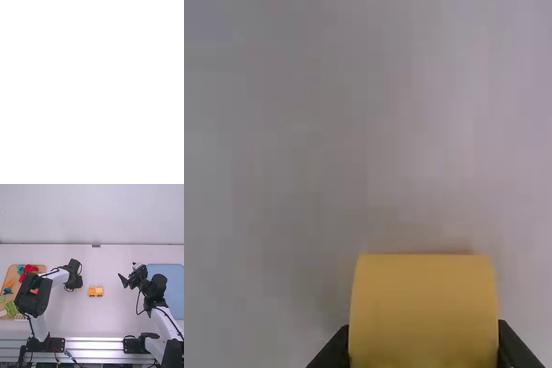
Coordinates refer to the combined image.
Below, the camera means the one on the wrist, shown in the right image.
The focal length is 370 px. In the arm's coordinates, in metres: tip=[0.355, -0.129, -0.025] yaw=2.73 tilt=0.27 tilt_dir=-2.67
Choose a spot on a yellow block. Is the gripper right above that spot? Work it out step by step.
Yellow block: at (422, 302)
Where the gripper would land: (422, 344)
Error right in the image ≈ -0.001 m
Error up in the image ≈ 0.018 m
Image right, in the arm's axes = (cos(yaw), sin(yaw)) = (cos(2.73), sin(2.73)) = (-0.916, 0.400)
Image up, in the arm's axes = (-sin(yaw), cos(yaw)) = (-0.400, -0.916)
Move = error right * image right + error up * image up = -0.001 * (-0.916, 0.400) + 0.018 * (-0.400, -0.916) = (-0.006, -0.017) m
Target = tip + move = (0.355, -0.129) + (-0.006, -0.017) = (0.349, -0.146) m
Distance to move = sqrt((-0.006)^2 + (-0.017)^2) = 0.018 m
Lined up (within 0.02 m)? 0.018 < 0.02, so yes
